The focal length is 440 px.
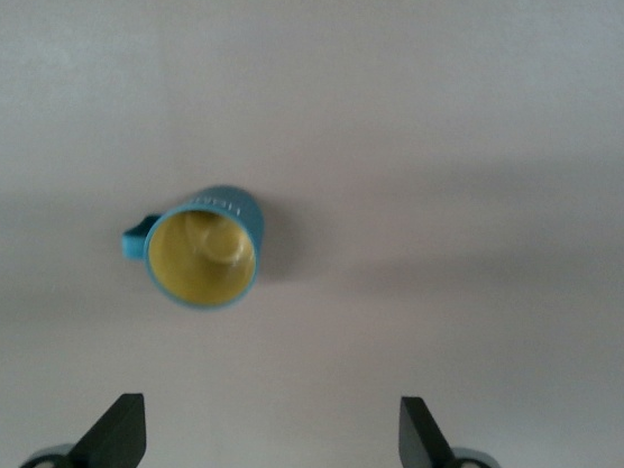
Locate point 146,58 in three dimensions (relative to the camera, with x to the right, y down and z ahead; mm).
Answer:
(-139, -147, 365)

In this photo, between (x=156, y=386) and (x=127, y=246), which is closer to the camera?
(x=127, y=246)

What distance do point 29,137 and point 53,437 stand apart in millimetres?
331

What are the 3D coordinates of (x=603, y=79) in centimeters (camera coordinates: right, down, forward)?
(24.8, -13.2, 37.5)

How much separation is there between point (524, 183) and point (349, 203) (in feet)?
0.528

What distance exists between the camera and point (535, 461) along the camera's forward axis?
492 millimetres

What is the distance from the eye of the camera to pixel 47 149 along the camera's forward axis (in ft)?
1.263

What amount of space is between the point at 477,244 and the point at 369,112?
16.1 cm

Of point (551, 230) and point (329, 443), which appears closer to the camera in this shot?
point (551, 230)

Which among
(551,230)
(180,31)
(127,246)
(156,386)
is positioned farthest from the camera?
(156,386)

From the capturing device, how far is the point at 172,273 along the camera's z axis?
34.5 centimetres

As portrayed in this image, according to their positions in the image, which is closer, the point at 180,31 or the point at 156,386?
the point at 180,31

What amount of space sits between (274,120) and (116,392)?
333 mm

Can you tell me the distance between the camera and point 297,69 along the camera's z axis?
1.211ft

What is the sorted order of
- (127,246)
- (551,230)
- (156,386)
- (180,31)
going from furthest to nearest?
(156,386) → (551,230) → (180,31) → (127,246)

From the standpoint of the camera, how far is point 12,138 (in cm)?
38.2

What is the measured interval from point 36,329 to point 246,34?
35.7cm

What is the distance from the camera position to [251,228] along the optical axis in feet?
1.122

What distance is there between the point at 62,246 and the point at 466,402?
1.464ft

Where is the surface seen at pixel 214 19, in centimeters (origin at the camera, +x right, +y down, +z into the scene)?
(-7.9, -17.5, 35.7)

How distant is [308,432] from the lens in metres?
0.476

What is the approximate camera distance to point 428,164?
39.4 cm

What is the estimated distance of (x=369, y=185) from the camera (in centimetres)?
39.8
